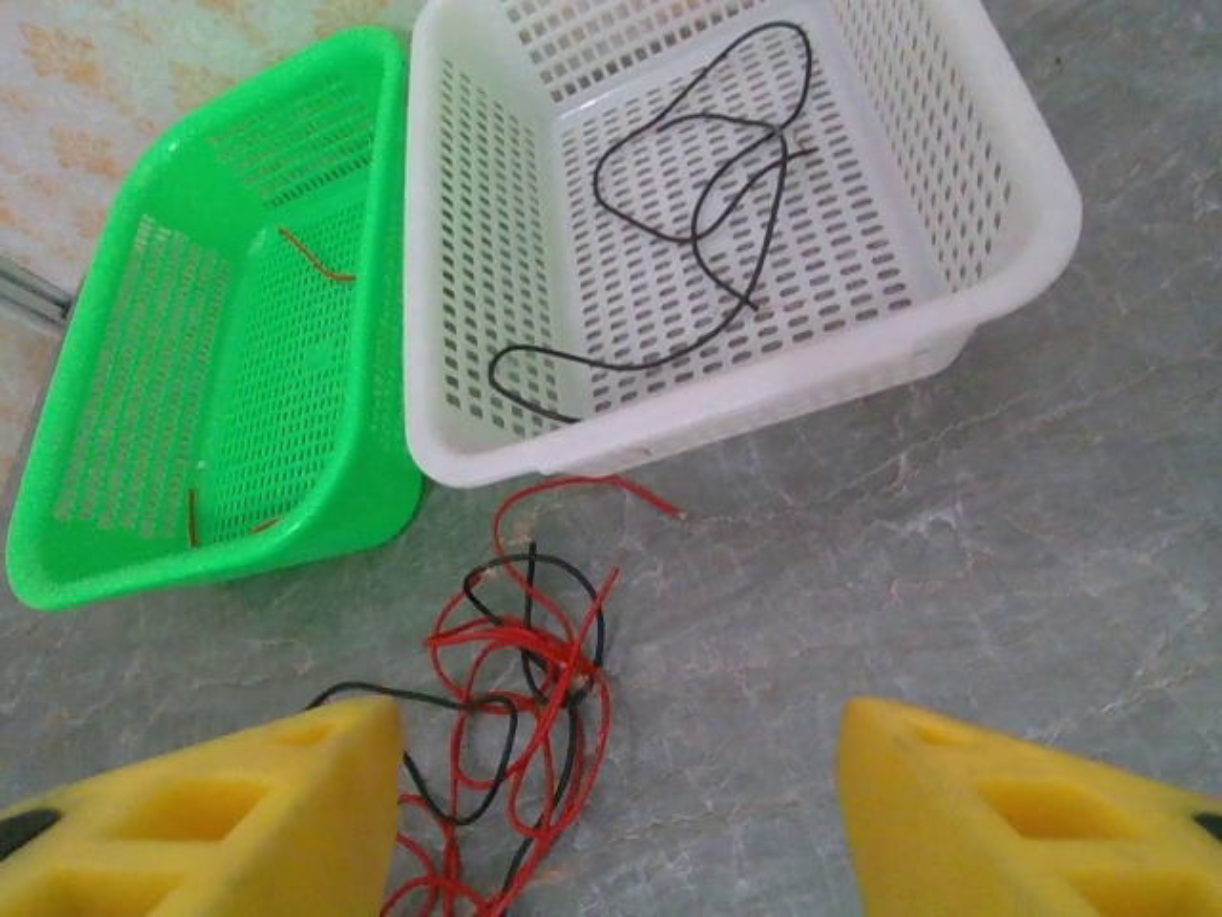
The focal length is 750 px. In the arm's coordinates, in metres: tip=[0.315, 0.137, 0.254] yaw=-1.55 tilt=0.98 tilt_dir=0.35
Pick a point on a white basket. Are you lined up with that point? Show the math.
White basket: at (993, 134)
Spot straight below the gripper: (895, 784)
Error right in the image ≈ 0.080 m
Error up in the image ≈ 0.208 m
Image right, in the arm's axes = (cos(yaw), sin(yaw)) = (cos(-1.55), sin(-1.55)) = (0.021, -1.000)
Image up, in the arm's axes = (-sin(yaw), cos(yaw)) = (1.000, 0.021)
Move = error right × image right + error up × image up = 0.080 × (0.021, -1.000) + 0.208 × (1.000, 0.021) = (0.210, -0.076) m
New position = tip + move = (0.315, 0.137) + (0.210, -0.076) = (0.525, 0.061) m
Length of the move = √(0.210² + (-0.076)²) = 0.223 m
Lined up (within 0.02 m)? 0.223 ≥ 0.02, so no
